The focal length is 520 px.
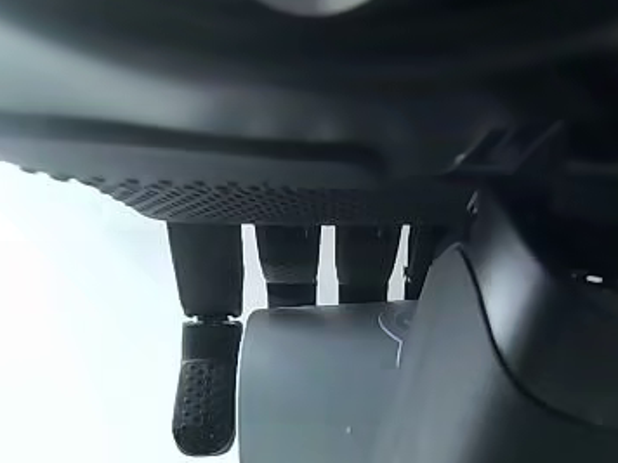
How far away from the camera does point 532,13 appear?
47 millimetres

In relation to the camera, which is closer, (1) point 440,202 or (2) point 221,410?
(1) point 440,202

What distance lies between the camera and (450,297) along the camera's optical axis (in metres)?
0.068

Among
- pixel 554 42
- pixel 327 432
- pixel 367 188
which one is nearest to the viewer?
pixel 554 42

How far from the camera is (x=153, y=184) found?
72 millimetres

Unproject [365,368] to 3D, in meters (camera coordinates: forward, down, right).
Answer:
(0.127, 0.034, 0.014)

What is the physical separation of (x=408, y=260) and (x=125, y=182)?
97 mm

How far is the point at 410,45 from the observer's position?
0.049 metres

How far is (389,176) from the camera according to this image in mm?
62

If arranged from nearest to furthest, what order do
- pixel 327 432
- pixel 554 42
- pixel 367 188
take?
pixel 554 42 → pixel 367 188 → pixel 327 432

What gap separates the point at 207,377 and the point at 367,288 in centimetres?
5.2

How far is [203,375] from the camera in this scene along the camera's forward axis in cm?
14.6

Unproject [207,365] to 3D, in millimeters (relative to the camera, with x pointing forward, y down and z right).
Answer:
(148, 38, -29)

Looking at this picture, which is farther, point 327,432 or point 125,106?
point 327,432

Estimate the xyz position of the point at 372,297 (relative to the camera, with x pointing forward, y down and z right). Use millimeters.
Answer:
(155, 20, 19)

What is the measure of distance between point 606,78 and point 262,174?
38mm

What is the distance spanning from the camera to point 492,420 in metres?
0.058

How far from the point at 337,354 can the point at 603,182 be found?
0.087 meters

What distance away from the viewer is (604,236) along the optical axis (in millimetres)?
56

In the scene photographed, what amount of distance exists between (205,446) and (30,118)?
106 mm

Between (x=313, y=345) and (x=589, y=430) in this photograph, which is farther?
(x=313, y=345)

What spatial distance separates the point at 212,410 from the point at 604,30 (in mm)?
126

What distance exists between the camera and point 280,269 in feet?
0.503
